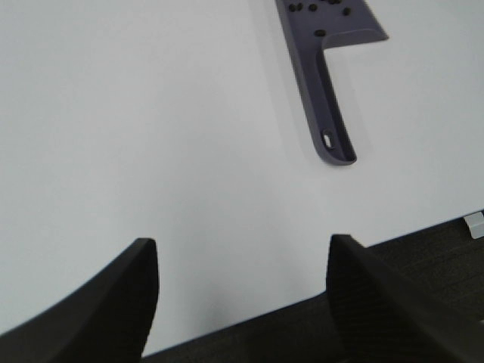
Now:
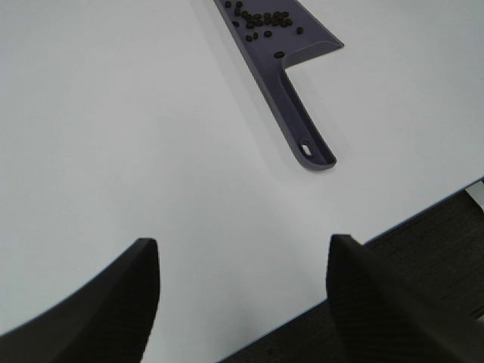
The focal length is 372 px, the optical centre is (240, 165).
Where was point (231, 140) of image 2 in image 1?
[251, 113]
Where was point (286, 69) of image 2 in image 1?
[324, 51]
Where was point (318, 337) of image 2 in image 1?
[283, 317]
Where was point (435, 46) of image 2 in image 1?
[483, 61]
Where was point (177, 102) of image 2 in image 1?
[203, 60]
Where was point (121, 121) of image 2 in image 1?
[140, 68]
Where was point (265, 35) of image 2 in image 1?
[310, 8]
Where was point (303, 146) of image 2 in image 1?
[325, 136]
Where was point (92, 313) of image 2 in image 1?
on the gripper
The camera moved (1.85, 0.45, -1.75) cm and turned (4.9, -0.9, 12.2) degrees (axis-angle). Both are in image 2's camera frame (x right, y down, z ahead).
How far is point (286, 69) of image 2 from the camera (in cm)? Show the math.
In image 1: (324, 51)
Lens distortion: small
With the camera's turn undone = (324, 51) rotated by (-4.9, 0.9, -12.2) degrees = (306, 69)
Parallax in x = 306 - 286 = 20 px
Pixels from centre = 306 - 240 = 66 px
Depth = (focal length * move right - pixels from centre * move ahead) / parallax = (372 * 1.85 - 66 * (-1.75)) / 20 = (688.2 - (-115.5)) / 20 = 803.7 / 20 = 40.2 cm
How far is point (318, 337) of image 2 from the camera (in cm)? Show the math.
In image 1: (283, 317)
Lens distortion: small
With the camera's turn undone = (283, 317) rotated by (-4.9, 0.9, -12.2) degrees = (327, 342)
Parallax in x = 327 - 318 = 9 px, too small to triangulate
Estimated depth ≈ 88.8 cm
